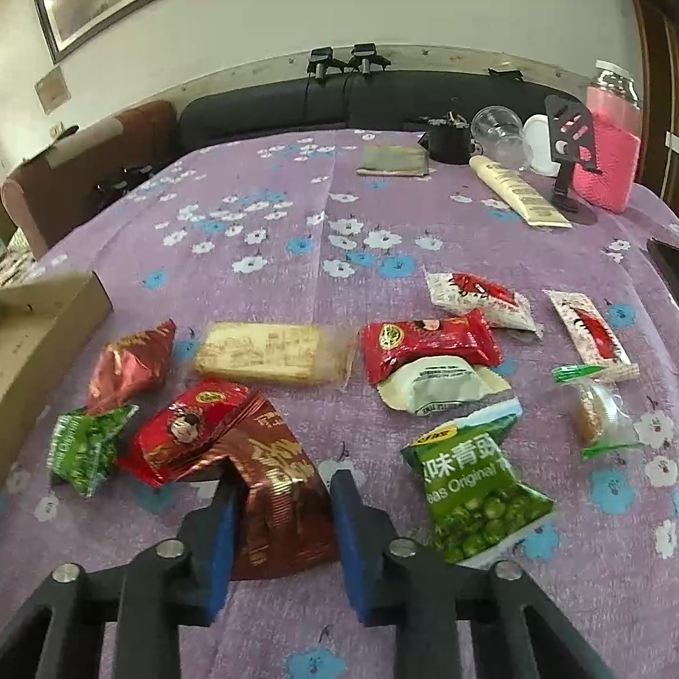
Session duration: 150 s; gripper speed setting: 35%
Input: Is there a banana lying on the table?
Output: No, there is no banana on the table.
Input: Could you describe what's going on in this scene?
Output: A two-fingered gripper is positioned over a table covered with a purple floral cloth, close to a reddish-brown snack packet. Various small wrapped snacks in red, green, white and clear packaging are spread around the table. Toward the back there are a cream-colored tube, a pink bottle and a few other household items, with a dark sofa behind them.
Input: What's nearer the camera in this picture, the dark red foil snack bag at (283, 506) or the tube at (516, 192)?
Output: The dark red foil snack bag
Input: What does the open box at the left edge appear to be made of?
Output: Brown cardboard
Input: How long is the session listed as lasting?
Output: The session is listed as lasting 150 s.
